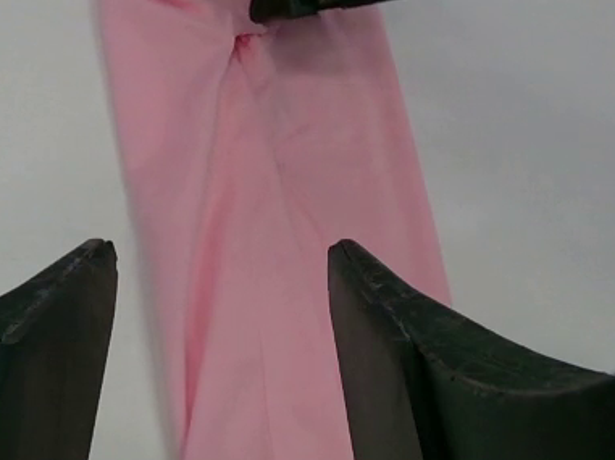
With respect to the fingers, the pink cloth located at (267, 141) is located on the right.
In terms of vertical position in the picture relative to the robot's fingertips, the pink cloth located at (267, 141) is further up.
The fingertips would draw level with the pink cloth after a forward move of 8 in.
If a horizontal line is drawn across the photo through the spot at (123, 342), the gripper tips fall above it.
